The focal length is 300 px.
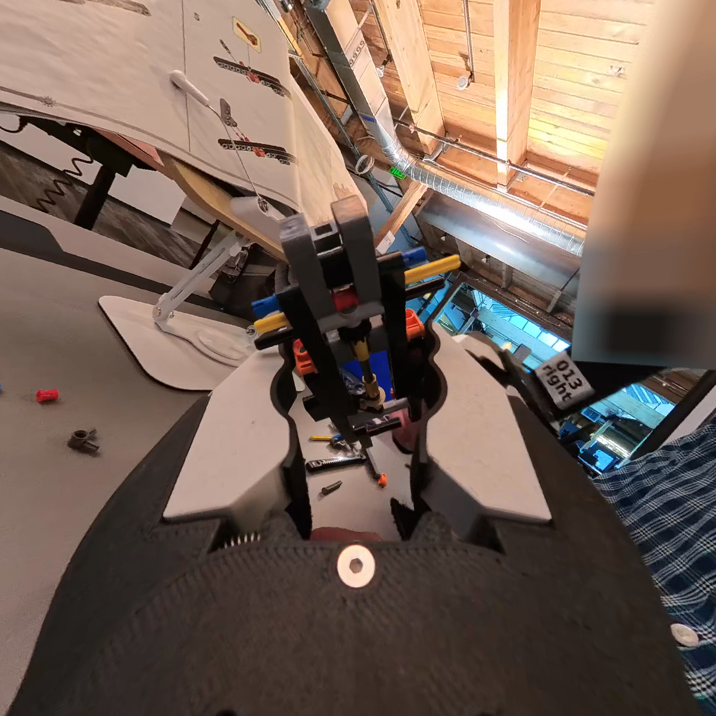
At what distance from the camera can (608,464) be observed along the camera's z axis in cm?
469.3

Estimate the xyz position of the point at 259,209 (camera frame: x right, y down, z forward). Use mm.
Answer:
(-82, -123, 249)

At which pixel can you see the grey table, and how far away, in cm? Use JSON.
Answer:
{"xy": [58, 484], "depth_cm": 15.3}

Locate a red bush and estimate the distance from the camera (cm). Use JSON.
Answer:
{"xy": [47, 395], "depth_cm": 18.6}

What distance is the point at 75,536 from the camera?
140mm

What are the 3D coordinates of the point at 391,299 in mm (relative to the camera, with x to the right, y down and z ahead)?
(12, -20, 104)

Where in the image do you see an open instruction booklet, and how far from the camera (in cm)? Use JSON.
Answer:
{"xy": [155, 97], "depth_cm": 20.0}

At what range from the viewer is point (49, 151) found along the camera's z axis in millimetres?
3007

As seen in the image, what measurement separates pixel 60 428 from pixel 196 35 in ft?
0.968

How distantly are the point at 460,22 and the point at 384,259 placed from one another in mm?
4332

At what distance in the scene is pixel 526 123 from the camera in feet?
10.768

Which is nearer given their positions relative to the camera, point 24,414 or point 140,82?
point 24,414

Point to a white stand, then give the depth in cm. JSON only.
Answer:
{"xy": [186, 341], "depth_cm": 35.3}

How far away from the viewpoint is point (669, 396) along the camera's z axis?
4668 mm

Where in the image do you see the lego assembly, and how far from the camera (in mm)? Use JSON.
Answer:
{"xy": [341, 310], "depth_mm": 101}

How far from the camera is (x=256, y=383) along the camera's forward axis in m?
0.095

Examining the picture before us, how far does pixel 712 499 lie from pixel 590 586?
29.9cm

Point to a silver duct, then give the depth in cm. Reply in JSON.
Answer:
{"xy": [484, 209], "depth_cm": 386.7}

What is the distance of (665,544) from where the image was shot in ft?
0.724

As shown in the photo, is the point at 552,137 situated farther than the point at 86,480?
Yes

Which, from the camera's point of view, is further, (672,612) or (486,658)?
(672,612)

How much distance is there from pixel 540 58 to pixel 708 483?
3.947 m

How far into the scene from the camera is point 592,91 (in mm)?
2664
